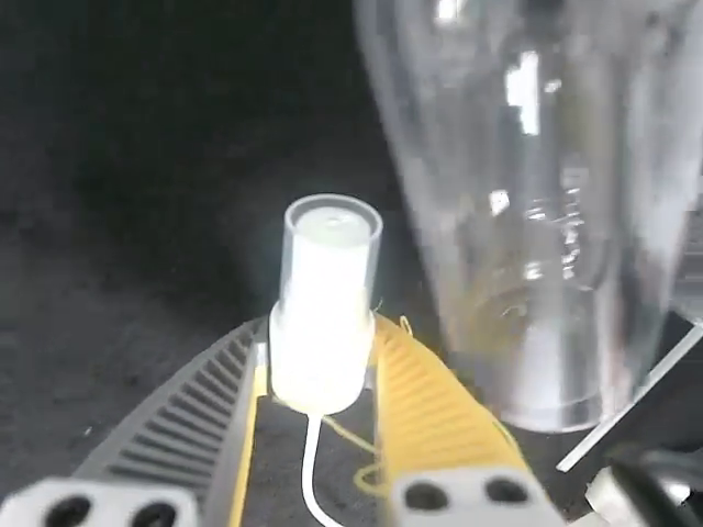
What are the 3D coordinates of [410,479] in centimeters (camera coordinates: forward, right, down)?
(7.9, 1.1, 3.5)

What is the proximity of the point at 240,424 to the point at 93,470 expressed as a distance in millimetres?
26

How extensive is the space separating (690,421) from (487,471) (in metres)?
0.189

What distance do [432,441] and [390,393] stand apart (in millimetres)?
15

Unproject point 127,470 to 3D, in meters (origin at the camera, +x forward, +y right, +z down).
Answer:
(0.081, -0.034, 0.034)

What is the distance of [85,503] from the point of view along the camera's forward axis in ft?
0.230

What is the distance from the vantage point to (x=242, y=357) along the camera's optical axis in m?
0.110

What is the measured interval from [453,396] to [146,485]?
0.192ft

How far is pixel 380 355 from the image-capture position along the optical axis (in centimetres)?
11.6

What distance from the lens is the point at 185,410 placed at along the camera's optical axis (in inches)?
3.70

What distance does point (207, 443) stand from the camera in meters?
0.089

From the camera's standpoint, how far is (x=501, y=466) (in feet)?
0.267

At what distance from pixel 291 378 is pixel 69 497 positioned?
5.4 centimetres

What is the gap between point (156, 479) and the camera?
0.261ft

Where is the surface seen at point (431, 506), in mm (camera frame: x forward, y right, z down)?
(78, 14, 39)

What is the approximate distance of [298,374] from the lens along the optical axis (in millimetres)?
115

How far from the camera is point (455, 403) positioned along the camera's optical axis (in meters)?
0.099
